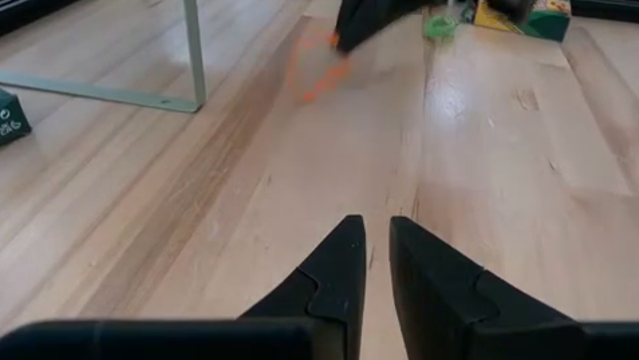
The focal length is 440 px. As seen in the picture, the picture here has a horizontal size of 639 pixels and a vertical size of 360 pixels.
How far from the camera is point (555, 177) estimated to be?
0.269 metres

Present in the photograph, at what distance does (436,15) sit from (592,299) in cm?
38.6

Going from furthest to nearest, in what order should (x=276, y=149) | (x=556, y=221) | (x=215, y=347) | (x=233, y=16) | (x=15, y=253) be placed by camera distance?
(x=233, y=16), (x=276, y=149), (x=556, y=221), (x=15, y=253), (x=215, y=347)

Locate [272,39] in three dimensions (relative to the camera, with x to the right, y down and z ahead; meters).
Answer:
(-0.046, -0.138, 0.422)

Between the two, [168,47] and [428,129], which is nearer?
[428,129]

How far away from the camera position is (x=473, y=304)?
62 mm

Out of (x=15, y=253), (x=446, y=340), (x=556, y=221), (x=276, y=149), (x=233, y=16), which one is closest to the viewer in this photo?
(x=446, y=340)

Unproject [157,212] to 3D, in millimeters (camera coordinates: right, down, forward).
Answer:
(-87, 17, 237)

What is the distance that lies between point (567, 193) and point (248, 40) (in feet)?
1.008

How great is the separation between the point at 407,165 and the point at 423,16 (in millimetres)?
287

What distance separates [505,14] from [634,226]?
0.150 meters

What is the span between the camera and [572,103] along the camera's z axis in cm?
34.5

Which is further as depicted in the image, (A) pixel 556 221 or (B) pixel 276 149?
(B) pixel 276 149

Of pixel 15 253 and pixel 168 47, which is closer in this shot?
pixel 15 253

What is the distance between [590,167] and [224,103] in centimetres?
26.0

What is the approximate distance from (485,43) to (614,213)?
25.0cm

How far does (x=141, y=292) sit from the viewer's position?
198 mm

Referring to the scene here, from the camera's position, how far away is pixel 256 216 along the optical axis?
236 millimetres

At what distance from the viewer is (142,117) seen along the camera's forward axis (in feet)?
1.012

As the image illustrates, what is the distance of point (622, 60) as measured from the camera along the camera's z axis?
0.416 meters

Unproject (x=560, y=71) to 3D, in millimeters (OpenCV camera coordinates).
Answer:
(226, -102, 391)

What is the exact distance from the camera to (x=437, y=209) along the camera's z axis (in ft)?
0.802

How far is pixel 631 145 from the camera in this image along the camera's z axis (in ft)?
0.986
